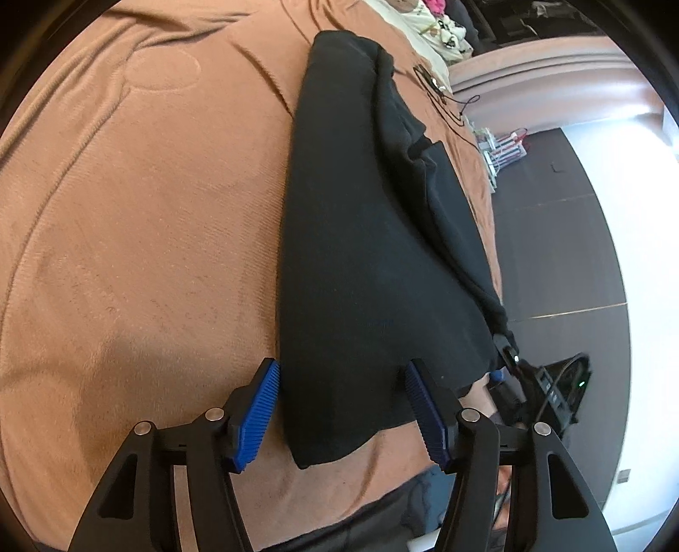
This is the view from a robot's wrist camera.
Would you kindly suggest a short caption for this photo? Gripper reaching over folded dark fabric
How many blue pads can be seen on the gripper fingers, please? Two
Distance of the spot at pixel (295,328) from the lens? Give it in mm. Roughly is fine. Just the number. 121
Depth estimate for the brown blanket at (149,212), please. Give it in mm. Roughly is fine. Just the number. 80
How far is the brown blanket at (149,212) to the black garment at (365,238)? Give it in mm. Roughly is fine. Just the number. 113
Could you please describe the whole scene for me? A wide-angle view looks down at a dark piece of folded fabric lying on a peach-brown, soft-looking cover, with gripper fingers at the lower edge. More cloth and assorted items are bunched near the top. To the right are a grey floor and a bright white area.
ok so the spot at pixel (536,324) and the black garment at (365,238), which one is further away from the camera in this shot spot at pixel (536,324)
